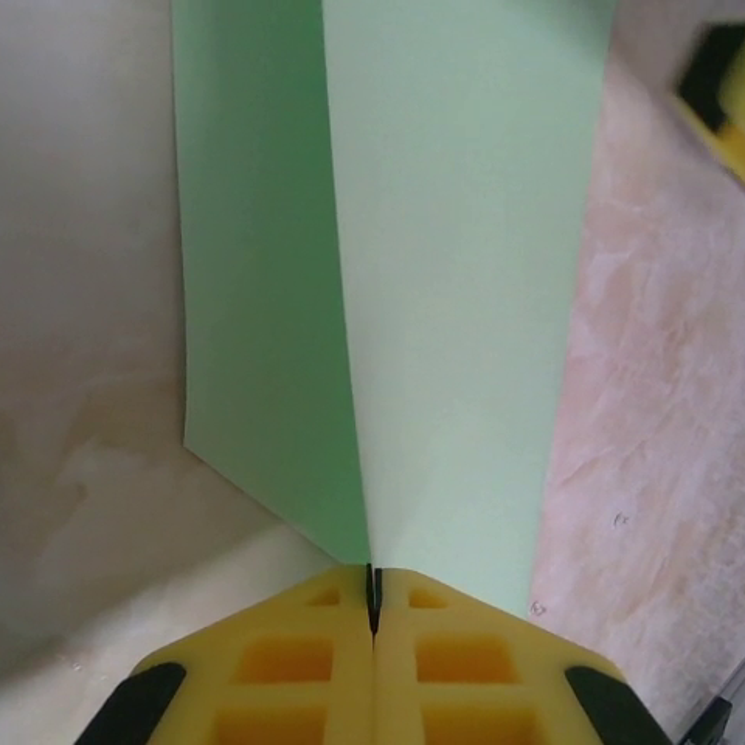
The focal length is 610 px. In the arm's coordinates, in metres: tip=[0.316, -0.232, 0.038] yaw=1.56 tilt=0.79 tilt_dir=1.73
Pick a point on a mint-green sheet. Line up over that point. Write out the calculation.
Mint-green sheet: at (458, 280)
Spot straight below the gripper: (283, 538)
Offset right in the image ≈ 0.042 m
Offset up in the image ≈ 0.041 m
Image right, in the arm's axes = (cos(yaw), sin(yaw)) = (cos(1.56), sin(1.56)) = (0.011, 1.000)
Image up, in the arm's axes = (-sin(yaw), cos(yaw)) = (-1.000, 0.011)
Move = offset right × image right + offset up × image up = 0.042 × (0.011, 1.000) + 0.041 × (-1.000, 0.011) = (-0.041, 0.042) m
New position = tip + move = (0.316, -0.232) + (-0.041, 0.042) = (0.275, -0.190) m
Length of the move = √((-0.041)² + 0.042²) = 0.059 m
Already lined up (within 0.02 m)? 0.059 ≥ 0.02, so no
